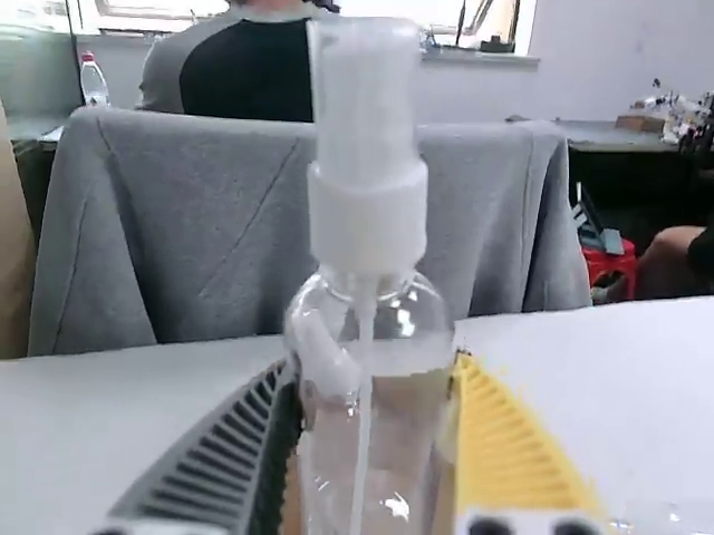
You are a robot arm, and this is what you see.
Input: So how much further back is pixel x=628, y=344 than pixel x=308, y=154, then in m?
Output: About 0.065 metres.
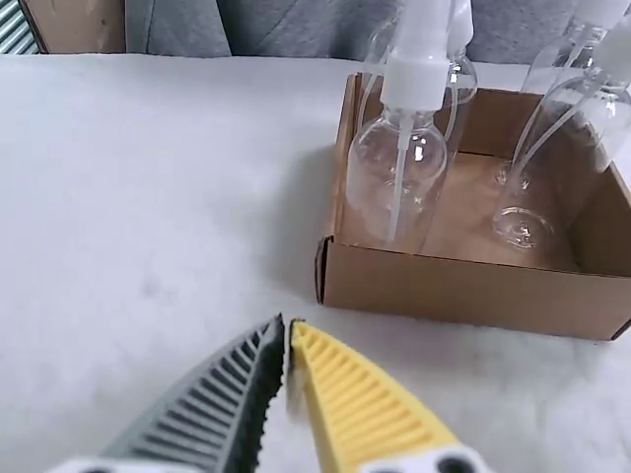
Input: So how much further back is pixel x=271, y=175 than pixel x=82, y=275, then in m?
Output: About 0.061 metres.
